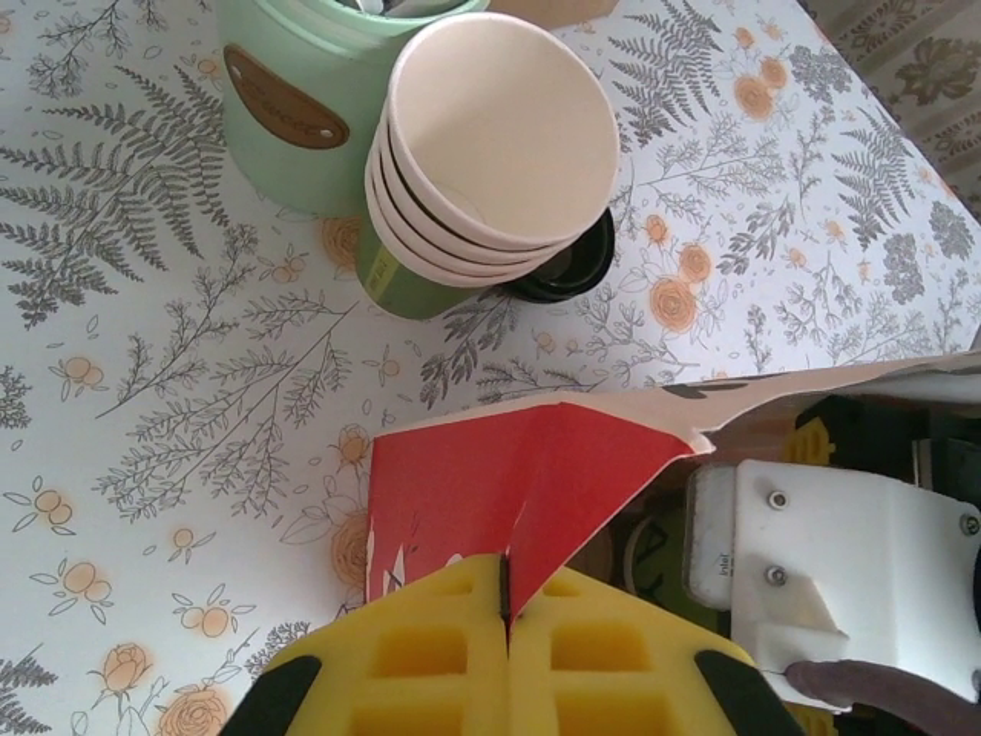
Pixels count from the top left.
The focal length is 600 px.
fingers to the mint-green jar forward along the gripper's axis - 179 mm
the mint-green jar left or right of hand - left
